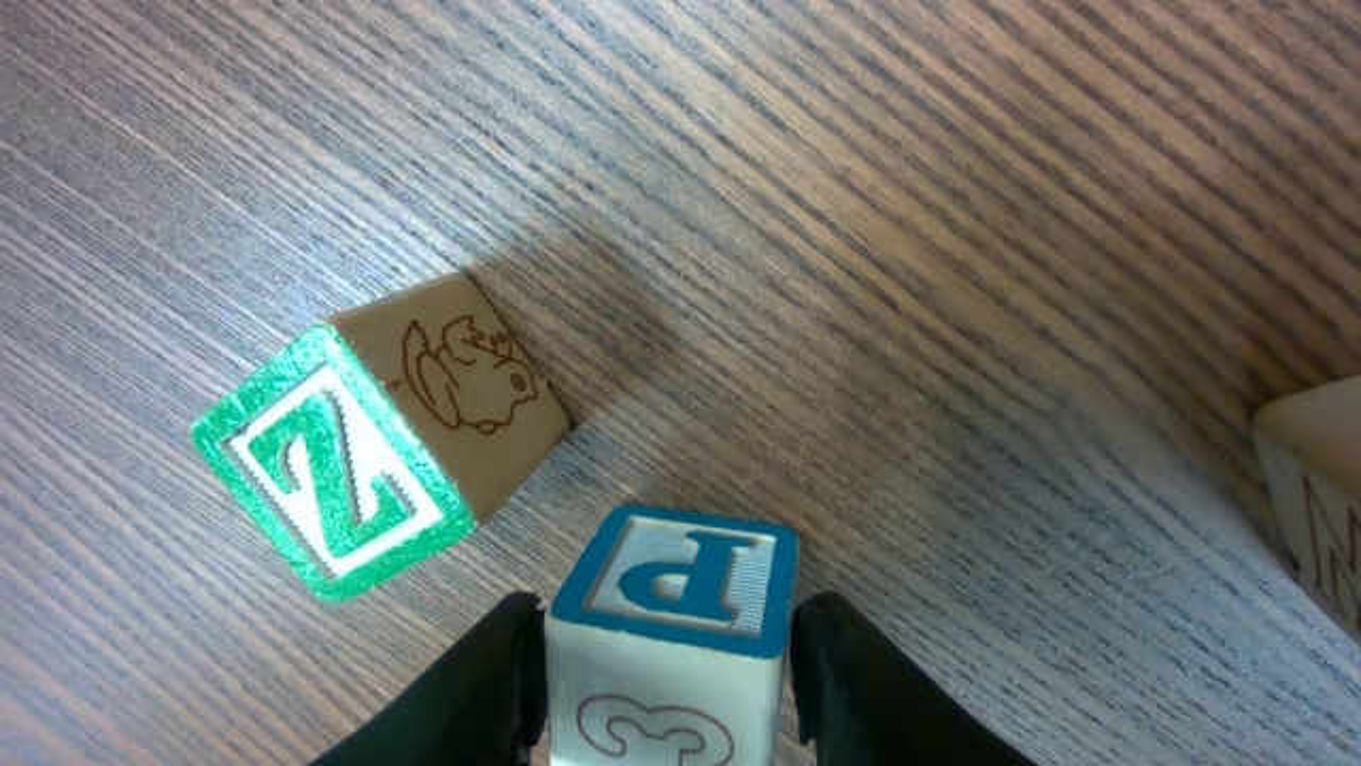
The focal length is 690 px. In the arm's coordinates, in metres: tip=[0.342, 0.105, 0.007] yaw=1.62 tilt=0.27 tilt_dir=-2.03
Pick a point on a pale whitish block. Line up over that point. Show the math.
Pale whitish block: pixel (668, 615)
Going straight down, the gripper lands at: (674, 628)
Error right in the image ≈ 0.001 m
Error up in the image ≈ 0.008 m
Image right, in the arm's axes = (cos(yaw), sin(yaw)) = (cos(1.62), sin(1.62)) = (-0.049, 0.999)
Image up, in the arm's axes = (-sin(yaw), cos(yaw)) = (-0.999, -0.049)
Move = error right × image right + error up × image up = 0.001 × (-0.049, 0.999) + 0.008 × (-0.999, -0.049) = (-0.008, 0.001) m
Goal = tip + move = (0.342, 0.105) + (-0.008, 0.001) = (0.334, 0.106) m
Distance to move = √((-0.008)² + 0.001²) = 0.008 m
Lined up before moving (within 0.02 m)? 0.008 < 0.02, so yes
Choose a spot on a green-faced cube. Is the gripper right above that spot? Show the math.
Green-faced cube: pixel (385, 433)
Going straight down, the gripper lands at: (674, 628)
Error right in the image ≈ -0.030 m
Error up in the image ≈ 0.032 m
Image right, in the arm's axes = (cos(yaw), sin(yaw)) = (cos(1.62), sin(1.62)) = (-0.049, 0.999)
Image up, in the arm's axes = (-sin(yaw), cos(yaw)) = (-0.999, -0.049)
Move = error right × image right + error up × image up = -0.030 × (-0.049, 0.999) + 0.032 × (-0.999, -0.049) = (-0.030, -0.032) m
Goal = tip + move = (0.342, 0.105) + (-0.030, -0.032) = (0.312, 0.073) m
Distance to move = √((-0.030)² + (-0.032)²) = 0.044 m
Lined up (within 0.02 m)? 0.044 ≥ 0.02, so no
